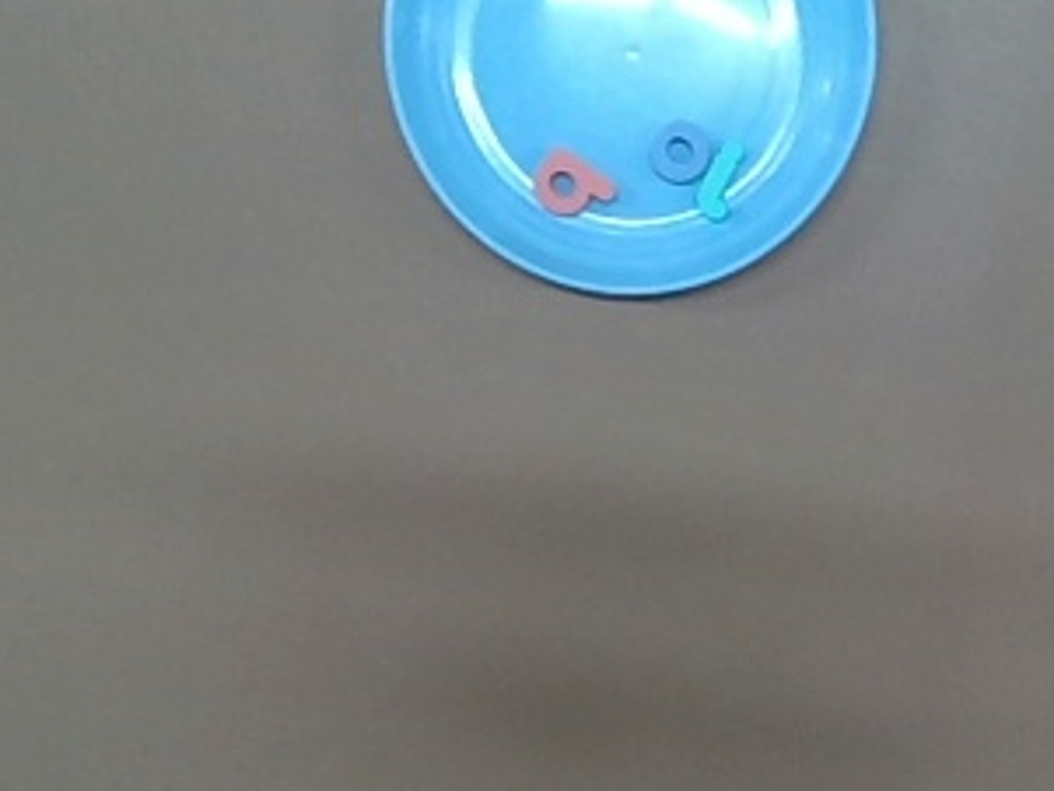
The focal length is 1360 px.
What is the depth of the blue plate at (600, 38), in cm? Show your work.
Real size ≈ 19.6 cm
Opposite edges: (386, 38), (873, 38)
Apparent size = 873 − 386 = 487 px
Depth = focal length × real size ÷ apparent size = 1360 × 19.6 ÷ 487 = 54.7 cm
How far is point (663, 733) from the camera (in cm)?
63.4
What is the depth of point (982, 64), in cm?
56.1
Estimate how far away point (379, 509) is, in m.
0.614
